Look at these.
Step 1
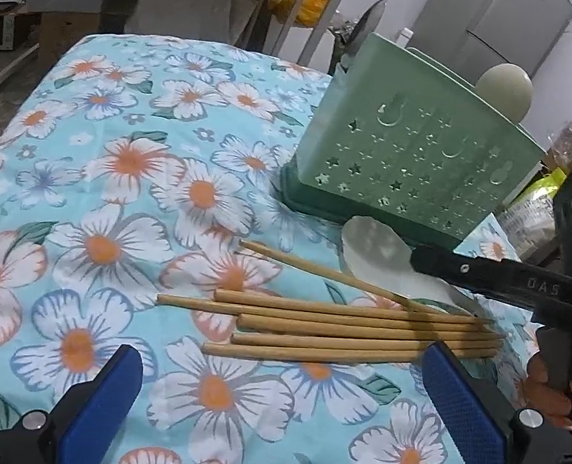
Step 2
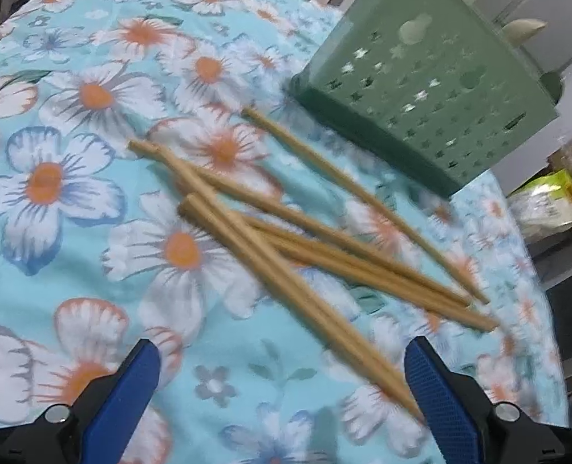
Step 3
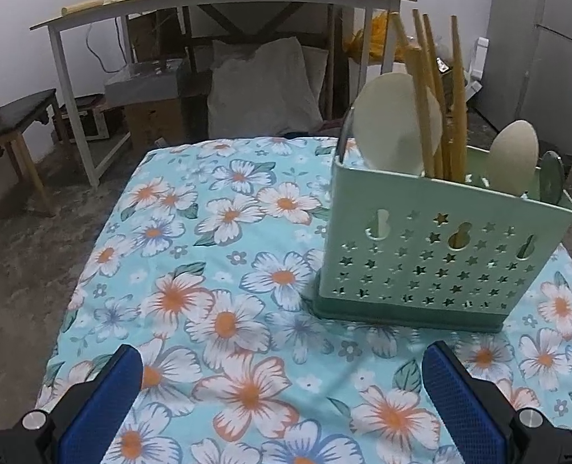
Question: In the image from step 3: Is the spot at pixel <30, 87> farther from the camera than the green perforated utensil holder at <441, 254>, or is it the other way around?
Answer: the spot at pixel <30, 87>

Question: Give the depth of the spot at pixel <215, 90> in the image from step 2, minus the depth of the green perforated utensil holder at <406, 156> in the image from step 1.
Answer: -4.5 centimeters

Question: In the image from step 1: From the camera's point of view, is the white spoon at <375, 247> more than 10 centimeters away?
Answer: yes

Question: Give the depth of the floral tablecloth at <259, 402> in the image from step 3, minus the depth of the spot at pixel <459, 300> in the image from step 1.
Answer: -4.7 centimeters

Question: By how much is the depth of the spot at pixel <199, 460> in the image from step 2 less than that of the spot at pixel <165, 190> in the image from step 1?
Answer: 10.1 centimeters

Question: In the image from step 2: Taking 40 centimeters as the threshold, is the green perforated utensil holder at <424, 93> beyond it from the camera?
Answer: no

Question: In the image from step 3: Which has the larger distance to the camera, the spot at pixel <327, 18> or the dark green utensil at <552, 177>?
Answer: the spot at pixel <327, 18>

